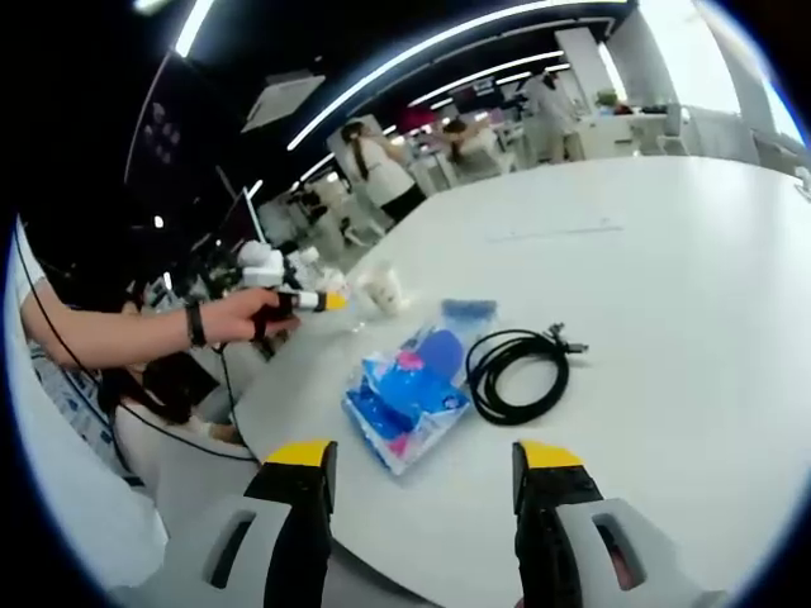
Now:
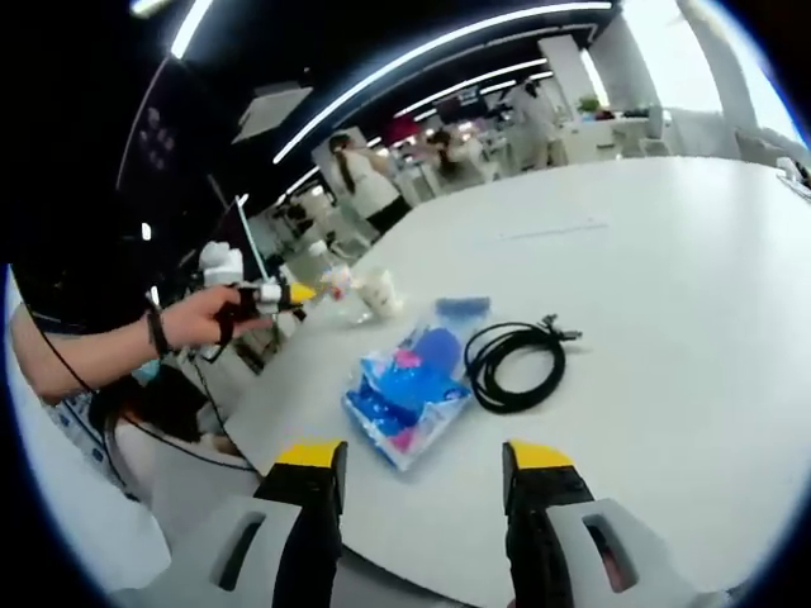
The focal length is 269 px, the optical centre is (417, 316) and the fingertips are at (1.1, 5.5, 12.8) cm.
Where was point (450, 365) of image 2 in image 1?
[451, 370]
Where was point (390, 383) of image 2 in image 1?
[390, 386]
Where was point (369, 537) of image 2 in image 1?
[362, 538]
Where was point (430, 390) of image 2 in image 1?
[429, 396]
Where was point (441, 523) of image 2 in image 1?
[432, 530]
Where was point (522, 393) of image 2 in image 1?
[523, 406]
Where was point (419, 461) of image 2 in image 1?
[414, 467]
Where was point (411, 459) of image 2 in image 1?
[406, 464]
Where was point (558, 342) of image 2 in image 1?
[563, 354]
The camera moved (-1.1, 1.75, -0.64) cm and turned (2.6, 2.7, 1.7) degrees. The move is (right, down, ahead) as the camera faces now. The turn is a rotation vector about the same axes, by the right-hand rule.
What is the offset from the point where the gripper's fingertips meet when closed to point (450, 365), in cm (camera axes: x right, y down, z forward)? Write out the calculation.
Match in image 1: (451, 370)
Lens distortion: small
With the camera's turn undone = (451, 370) rotated by (-2.6, -2.7, -1.7) degrees = (440, 382)
Disparity in y = 382 − 365 = 17 px
Pixels from centre = 382 − 316 = 66 px
Depth = (focal length × move down − pixels from centre × move ahead) / disparity = (269 × 1.75 − 66 × (-0.64)) / 17 = (470.75 − (-42.24)) / 17 = 512.99 / 17 = 30.2 cm
Right of the camera = (x − centre x) × depth / focal length = (450 − 417) × 30.2 / 269 = 3.7 cm
Down from the camera = (y − centre y) × depth / focal length = (365 − 316) × 30.2 / 269 = 5.5 cm
From the fingertips = (right, down, depth) − fingertips = (3.7, 5.5, 30.2) − (1.1, 5.5, 12.8) = (2.6, 0.0, 17.4) cm
Between the fingers? no
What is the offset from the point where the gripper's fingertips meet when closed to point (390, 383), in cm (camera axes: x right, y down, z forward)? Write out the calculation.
Match in image 1: (390, 386)
Lens distortion: small
With the camera's turn undone = (390, 386) rotated by (-2.6, -2.7, -1.7) degrees = (379, 401)
Disparity in y = 401 − 383 = 18 px
Pixels from centre = 401 − 316 = 85 px
Depth = (focal length × move down − pixels from centre × move ahead) / disparity = (269 × 1.75 − 85 × (-0.64)) / 18 = (470.75 − (-54.4)) / 18 = 525.15 / 18 = 29.2 cm
Right of the camera ≈ -2.9 cm
Down from the camera ≈ 7.5 cm
From the fingertips = (right, down, depth) − fingertips = (-2.9, 7.5, 29.2) − (1.1, 5.5, 12.8) = (-4.0, 2.0, 16.4) cm
Between the fingers? no
